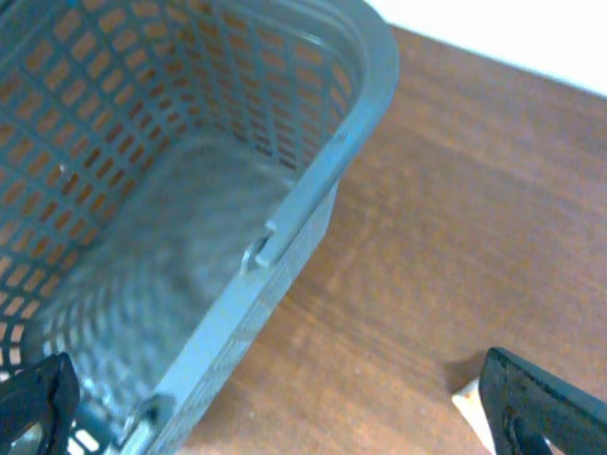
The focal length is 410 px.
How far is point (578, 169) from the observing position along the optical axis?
1.653ft

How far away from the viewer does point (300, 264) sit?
46.9 cm

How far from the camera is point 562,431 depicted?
0.069 m

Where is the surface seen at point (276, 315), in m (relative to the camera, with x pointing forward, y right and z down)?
(0.481, -0.033, 0.103)

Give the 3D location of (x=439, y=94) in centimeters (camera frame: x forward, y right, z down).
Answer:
(55.8, 18.1, -17.8)

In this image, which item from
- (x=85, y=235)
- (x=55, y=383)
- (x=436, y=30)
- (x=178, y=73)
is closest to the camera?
(x=55, y=383)

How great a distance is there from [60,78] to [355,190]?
34.1 centimetres

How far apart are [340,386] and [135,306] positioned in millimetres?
248

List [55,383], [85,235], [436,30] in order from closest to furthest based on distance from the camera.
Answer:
[55,383], [85,235], [436,30]

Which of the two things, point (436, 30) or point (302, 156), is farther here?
point (436, 30)

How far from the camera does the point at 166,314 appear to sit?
18.09 inches

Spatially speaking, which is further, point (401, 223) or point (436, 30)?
point (436, 30)

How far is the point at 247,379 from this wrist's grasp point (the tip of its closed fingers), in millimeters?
394

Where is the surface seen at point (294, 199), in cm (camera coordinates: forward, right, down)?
(21.3, -0.5, -1.5)

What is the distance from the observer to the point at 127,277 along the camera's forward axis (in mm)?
473

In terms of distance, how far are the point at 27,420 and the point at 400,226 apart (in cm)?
46.0

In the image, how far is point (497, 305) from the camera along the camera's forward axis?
0.462 m

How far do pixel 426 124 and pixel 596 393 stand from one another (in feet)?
1.153

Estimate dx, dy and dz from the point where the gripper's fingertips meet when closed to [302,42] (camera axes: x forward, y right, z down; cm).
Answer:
(20.1, 0.5, -16.7)

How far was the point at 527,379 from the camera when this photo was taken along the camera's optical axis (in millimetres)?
81

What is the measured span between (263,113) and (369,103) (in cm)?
20.6

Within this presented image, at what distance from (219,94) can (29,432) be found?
1.327 feet

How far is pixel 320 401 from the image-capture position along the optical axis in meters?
0.445

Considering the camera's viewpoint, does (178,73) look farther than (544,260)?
No

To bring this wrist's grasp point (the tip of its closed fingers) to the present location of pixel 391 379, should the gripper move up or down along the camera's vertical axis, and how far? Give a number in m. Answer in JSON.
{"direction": "down", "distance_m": 0.130}

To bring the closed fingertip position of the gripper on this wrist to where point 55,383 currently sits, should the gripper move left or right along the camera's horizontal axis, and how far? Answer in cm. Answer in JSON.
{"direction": "left", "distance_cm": 4.7}

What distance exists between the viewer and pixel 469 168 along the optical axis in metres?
0.518
